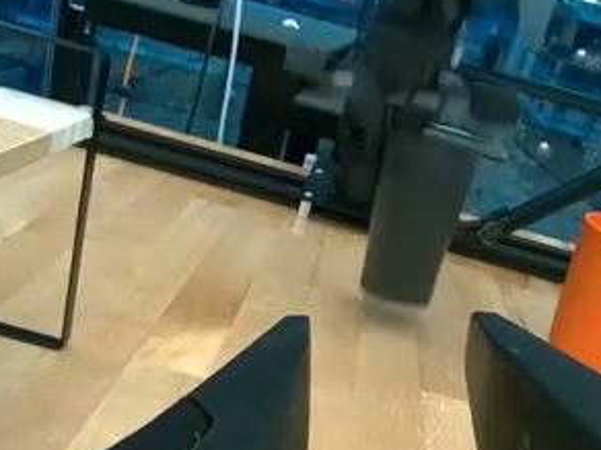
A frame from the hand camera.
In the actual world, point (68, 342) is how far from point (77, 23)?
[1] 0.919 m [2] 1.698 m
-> 1
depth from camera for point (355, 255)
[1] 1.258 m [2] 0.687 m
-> 2
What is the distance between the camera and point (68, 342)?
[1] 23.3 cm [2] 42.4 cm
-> 2
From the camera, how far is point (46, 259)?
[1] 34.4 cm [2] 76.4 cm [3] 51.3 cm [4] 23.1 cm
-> 3
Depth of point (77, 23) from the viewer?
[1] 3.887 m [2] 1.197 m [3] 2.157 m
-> 2
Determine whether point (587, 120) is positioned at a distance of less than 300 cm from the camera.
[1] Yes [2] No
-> 2
